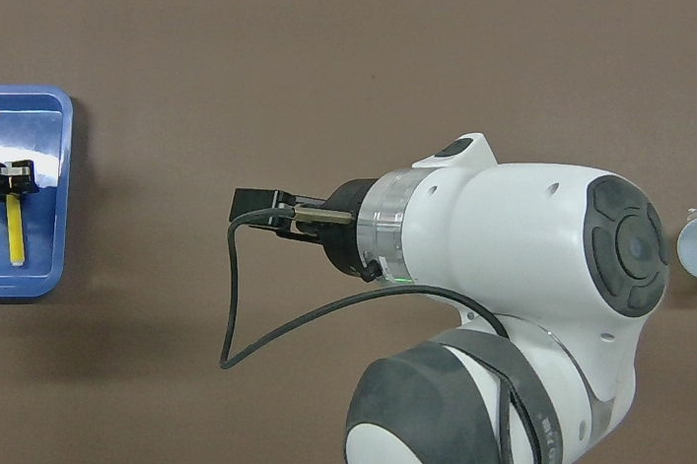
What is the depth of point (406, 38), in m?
0.92
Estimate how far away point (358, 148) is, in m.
0.89
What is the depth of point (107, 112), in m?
0.89
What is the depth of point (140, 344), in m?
0.85
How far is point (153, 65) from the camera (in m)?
0.90
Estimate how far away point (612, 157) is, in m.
0.90
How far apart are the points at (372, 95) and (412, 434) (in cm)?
63.7
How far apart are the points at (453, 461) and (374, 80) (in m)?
0.66
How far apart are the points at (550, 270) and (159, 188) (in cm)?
66.4
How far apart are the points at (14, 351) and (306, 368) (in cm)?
36.6
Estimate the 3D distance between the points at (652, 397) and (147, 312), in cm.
64.8
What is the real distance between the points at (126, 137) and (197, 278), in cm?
21.1
